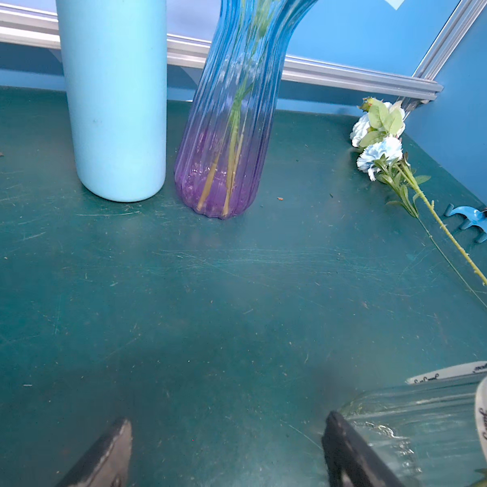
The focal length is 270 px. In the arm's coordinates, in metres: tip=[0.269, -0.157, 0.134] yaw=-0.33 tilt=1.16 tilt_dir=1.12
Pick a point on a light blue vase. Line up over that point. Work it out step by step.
Light blue vase: pixel (112, 33)
Going straight down, the gripper lands at: (184, 452)
Error right in the image ~ -0.090 m
Error up in the image ~ 0.217 m
Image right, in the arm's axes = (cos(yaw), sin(yaw)) = (cos(-0.33), sin(-0.33)) = (0.946, -0.324)
Image up, in the arm's axes = (-sin(yaw), cos(yaw)) = (0.324, 0.946)
Move = error right * image right + error up * image up = -0.090 * (0.946, -0.324) + 0.217 * (0.324, 0.946) = (-0.015, 0.234) m
Target = tip + move = (0.269, -0.157) + (-0.015, 0.234) = (0.254, 0.077) m
Distance to move = sqrt((-0.015)**2 + 0.234**2) = 0.234 m
Lined up before the move (within 0.02 m)? 0.234 >= 0.02, so no
